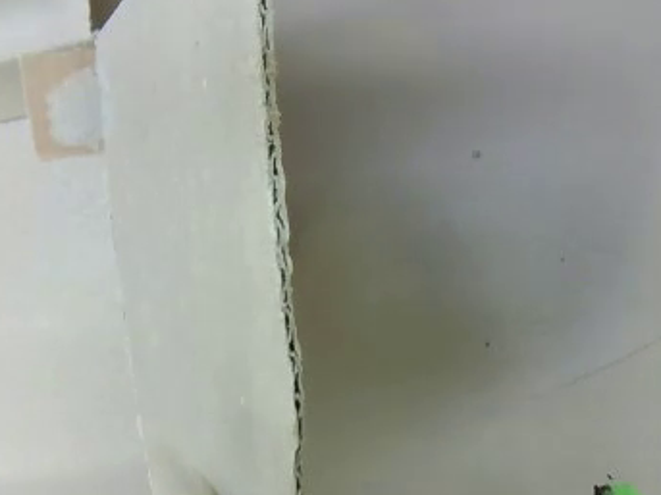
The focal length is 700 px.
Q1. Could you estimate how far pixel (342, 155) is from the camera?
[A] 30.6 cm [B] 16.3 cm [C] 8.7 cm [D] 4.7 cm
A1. [A] 30.6 cm

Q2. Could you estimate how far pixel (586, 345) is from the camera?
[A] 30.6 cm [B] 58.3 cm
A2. [A] 30.6 cm

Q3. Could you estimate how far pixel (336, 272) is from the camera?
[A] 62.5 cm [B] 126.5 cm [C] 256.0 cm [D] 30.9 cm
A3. [D] 30.9 cm

